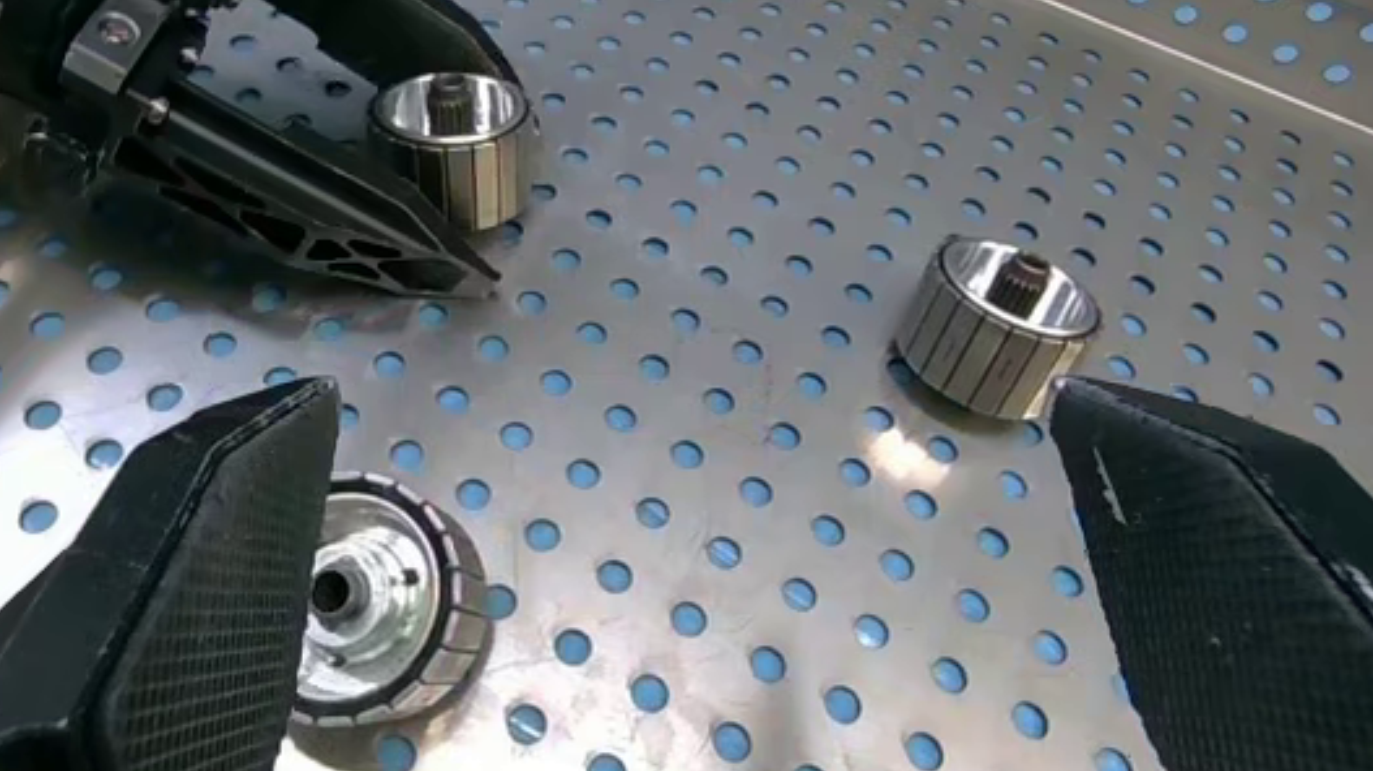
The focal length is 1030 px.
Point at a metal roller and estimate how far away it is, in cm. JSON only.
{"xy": [999, 324], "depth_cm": 20.2}
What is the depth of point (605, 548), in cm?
19.0
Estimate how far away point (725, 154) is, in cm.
26.0
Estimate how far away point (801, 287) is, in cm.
23.6
